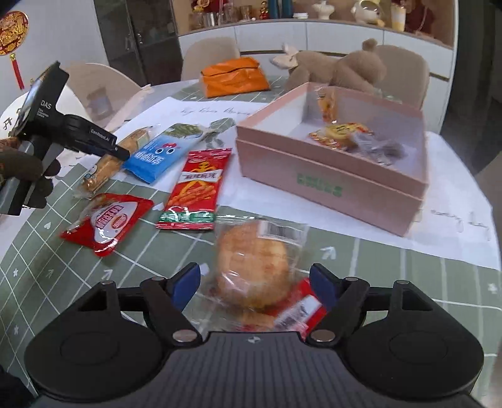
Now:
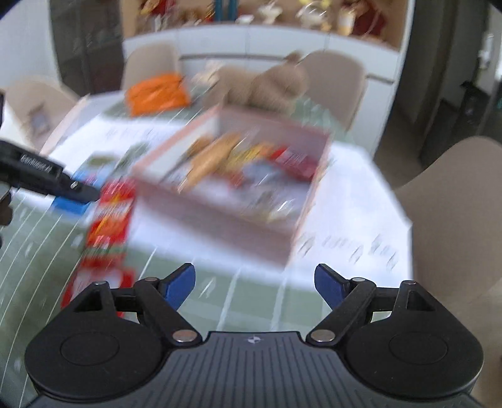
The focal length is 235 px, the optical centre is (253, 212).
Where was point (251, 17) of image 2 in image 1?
[306, 14]
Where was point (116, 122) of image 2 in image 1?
[190, 102]
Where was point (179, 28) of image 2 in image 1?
[237, 23]
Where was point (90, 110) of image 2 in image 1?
[157, 94]
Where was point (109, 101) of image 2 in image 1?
[179, 86]
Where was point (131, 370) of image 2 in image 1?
on the gripper
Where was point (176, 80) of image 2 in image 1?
[252, 65]
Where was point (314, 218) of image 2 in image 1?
hidden
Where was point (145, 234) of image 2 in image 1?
[247, 200]
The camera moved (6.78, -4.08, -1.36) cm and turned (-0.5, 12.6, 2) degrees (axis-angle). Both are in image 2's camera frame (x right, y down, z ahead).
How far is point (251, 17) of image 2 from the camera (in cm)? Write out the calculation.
Same point in image 1: (306, 14)
Lens distortion: too large to triangulate
Depth ≈ 101.6 cm
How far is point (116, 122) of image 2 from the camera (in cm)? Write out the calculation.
Same point in image 1: (190, 102)
Lens distortion: too large to triangulate
Depth ≈ 47.1 cm
